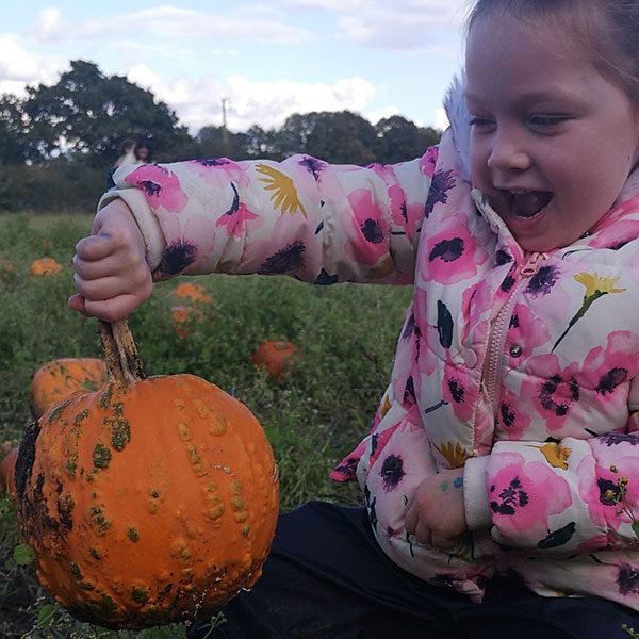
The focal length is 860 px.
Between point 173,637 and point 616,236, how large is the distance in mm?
1147

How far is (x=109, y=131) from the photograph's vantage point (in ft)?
130

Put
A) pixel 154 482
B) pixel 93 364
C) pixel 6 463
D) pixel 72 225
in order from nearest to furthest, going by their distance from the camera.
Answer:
pixel 154 482 → pixel 6 463 → pixel 93 364 → pixel 72 225

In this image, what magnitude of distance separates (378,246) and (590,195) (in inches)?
20.6

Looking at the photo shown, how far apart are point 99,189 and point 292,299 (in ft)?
90.7

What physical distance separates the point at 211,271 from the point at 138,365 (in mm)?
406

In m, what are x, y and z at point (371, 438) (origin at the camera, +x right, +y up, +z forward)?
(0.12, -0.27, 1.92)

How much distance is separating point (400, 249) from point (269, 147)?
3444 cm

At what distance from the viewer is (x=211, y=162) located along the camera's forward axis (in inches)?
71.9

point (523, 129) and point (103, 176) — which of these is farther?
point (103, 176)

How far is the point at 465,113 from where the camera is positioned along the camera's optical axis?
1.75m

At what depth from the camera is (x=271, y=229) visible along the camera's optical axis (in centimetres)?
182

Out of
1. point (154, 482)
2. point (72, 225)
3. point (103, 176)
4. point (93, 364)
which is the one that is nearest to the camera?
point (154, 482)

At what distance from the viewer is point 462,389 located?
5.24ft

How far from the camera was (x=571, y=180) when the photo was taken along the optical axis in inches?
60.8

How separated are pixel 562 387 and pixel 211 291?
3.36m

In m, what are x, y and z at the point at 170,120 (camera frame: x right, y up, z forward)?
(-7.14, 9.54, 41.31)

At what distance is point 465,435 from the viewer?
5.32 feet

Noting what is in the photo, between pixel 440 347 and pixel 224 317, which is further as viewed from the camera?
pixel 224 317

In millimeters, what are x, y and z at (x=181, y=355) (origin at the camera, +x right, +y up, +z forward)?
(-637, -165, 3971)

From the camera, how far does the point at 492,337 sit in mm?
1588

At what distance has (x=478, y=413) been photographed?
1600 millimetres

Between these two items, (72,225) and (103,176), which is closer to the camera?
(72,225)
